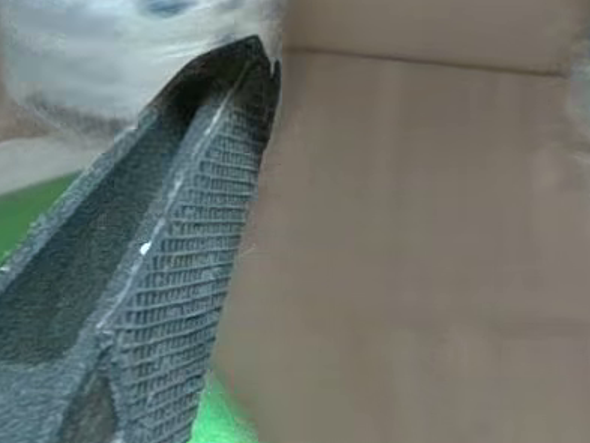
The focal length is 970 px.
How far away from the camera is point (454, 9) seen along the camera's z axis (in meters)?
0.304

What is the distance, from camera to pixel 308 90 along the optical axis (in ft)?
1.012

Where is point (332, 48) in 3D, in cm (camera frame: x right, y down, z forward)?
(1.2, -5.6, 31.8)

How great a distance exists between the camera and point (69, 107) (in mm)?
243

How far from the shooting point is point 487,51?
1.026 ft

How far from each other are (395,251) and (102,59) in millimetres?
88

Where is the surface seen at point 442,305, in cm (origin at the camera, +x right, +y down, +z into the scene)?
(3.8, 2.2, 25.1)

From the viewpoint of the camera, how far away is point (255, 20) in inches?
9.70

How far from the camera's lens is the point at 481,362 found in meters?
0.240

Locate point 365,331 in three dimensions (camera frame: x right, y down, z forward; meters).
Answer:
(0.018, 0.027, 0.248)

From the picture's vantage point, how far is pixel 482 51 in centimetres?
31.3

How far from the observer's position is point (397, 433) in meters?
0.230

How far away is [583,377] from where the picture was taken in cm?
23.7

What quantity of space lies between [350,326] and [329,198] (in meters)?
0.043
